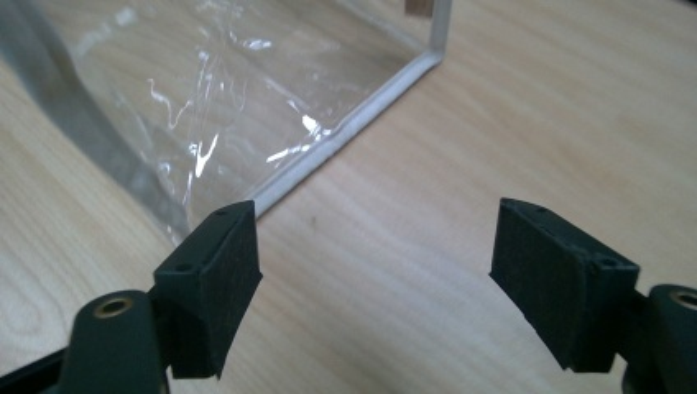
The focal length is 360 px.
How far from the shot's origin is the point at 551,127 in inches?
8.94

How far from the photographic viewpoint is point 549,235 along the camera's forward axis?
0.07 metres

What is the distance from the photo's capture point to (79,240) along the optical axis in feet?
0.53

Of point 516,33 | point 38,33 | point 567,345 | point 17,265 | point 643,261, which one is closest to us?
point 567,345

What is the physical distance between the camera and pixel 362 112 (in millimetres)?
213

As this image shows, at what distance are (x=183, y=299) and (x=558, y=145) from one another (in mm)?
229

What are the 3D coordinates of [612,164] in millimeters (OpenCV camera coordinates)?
(162, -19, 217)

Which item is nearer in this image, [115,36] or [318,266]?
[318,266]

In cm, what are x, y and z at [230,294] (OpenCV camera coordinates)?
(-2.5, 2.1, 7.7)

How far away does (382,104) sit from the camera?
0.716 feet

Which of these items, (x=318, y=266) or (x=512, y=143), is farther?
(x=512, y=143)

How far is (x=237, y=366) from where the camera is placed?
0.14 m

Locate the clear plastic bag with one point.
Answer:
(245, 99)

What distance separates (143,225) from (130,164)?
0.120ft

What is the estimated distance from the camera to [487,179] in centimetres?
20.1

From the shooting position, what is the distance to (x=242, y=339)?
0.488 ft

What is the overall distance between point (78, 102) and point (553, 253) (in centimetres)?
23.9

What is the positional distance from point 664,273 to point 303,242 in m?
0.19
